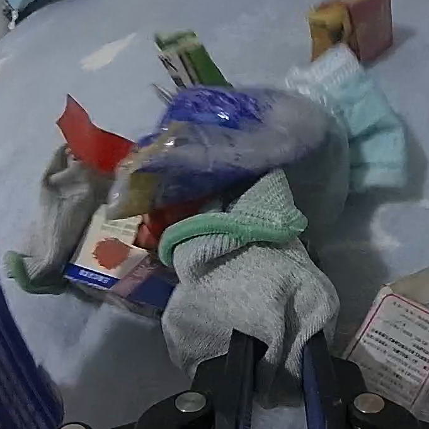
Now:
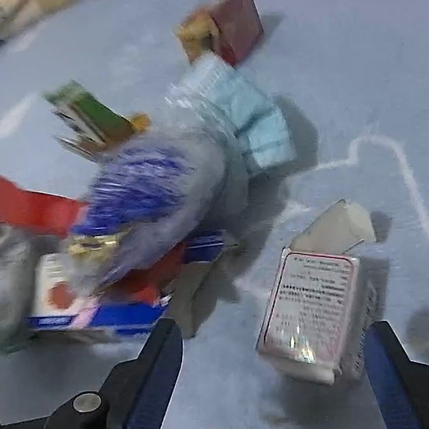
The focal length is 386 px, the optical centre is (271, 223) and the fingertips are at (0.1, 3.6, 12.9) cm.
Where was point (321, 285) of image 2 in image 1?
[412, 343]
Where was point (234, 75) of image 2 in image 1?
[364, 77]
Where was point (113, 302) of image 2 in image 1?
[164, 279]
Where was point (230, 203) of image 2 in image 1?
[322, 212]
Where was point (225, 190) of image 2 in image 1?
[323, 197]
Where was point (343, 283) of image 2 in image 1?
out of view
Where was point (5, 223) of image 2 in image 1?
[71, 156]
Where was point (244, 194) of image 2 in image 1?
[339, 207]
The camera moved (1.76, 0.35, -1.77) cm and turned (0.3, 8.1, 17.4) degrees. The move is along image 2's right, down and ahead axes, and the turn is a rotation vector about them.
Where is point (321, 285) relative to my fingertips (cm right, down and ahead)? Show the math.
In image 1: (412, 343)
Lens distortion: too large to triangulate
Depth ≈ 14.6 cm
Right of the camera = (x − centre x) × depth ÷ focal length = (321 − 271) × 14.6 ÷ 386 = 1.9 cm
Down from the camera = (y − centre y) × depth ÷ focal length = (285 − 223) × 14.6 ÷ 386 = 2.3 cm
From the fingertips = (right, down, depth) − fingertips = (1.9, 2.3, 14.6) − (0.1, 3.6, 12.9) = (1.8, -1.3, 1.7) cm
Between the fingers? no
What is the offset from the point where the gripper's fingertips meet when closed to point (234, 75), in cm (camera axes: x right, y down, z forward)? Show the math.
In image 1: (364, 77)
Lens distortion: too large to triangulate
Depth ≈ 18.8 cm
Right of the camera ≈ -1.9 cm
Down from the camera ≈ -7.7 cm
From the fingertips = (right, down, depth) − fingertips = (-1.9, -7.7, 18.8) − (0.1, 3.6, 12.9) = (-2.0, -11.3, 5.9) cm
Between the fingers? no
